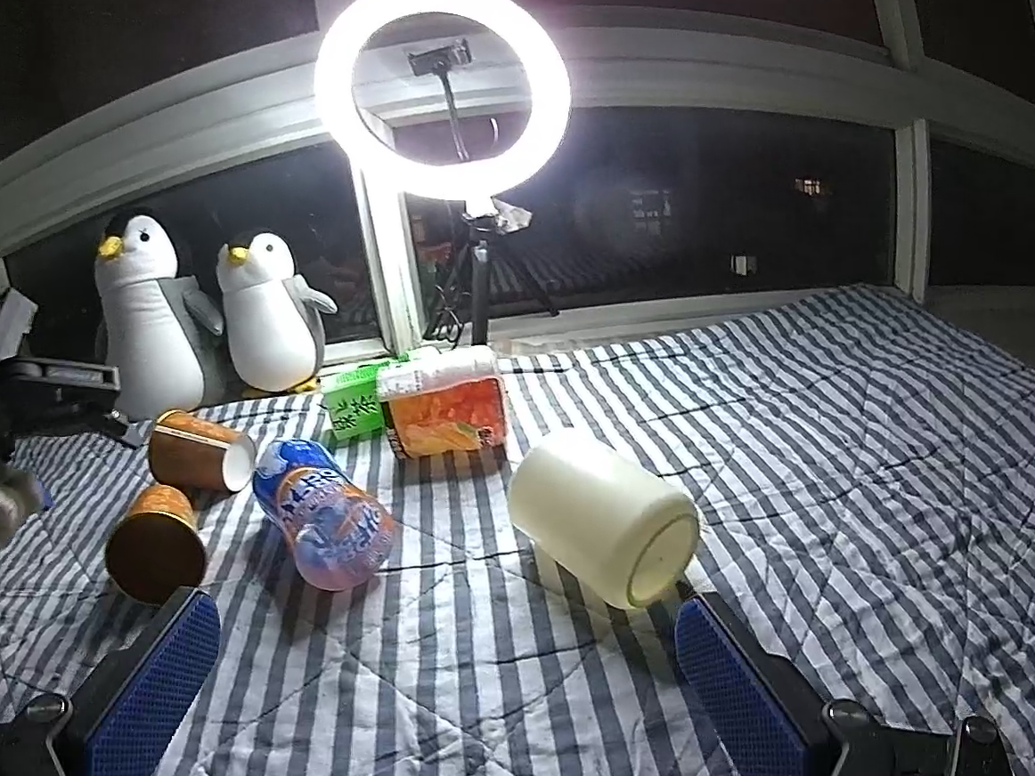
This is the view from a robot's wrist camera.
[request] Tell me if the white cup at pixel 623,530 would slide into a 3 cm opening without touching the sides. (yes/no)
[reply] no
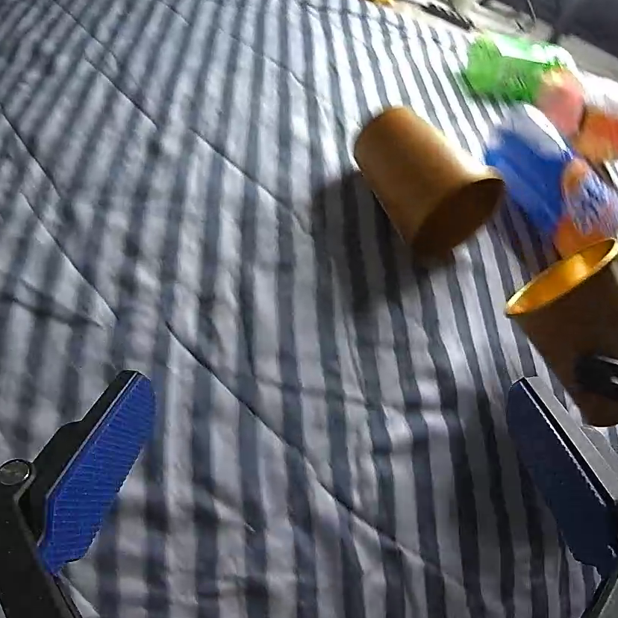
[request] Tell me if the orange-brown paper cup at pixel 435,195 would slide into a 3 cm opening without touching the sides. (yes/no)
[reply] no
